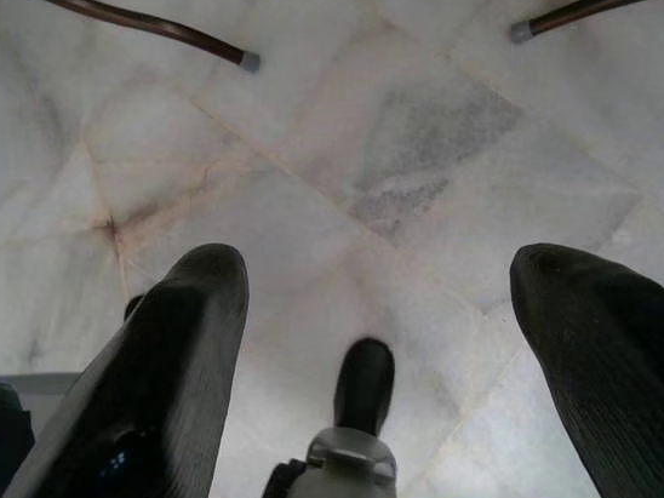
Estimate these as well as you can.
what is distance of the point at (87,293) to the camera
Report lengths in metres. 0.704 m
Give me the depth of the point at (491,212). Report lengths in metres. 0.651 m
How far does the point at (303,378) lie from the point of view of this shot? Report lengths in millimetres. 665 mm
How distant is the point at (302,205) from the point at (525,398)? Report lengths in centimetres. 38.2 cm
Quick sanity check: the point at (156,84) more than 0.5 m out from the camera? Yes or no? Yes
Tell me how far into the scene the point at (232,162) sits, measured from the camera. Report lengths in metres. 0.692 m
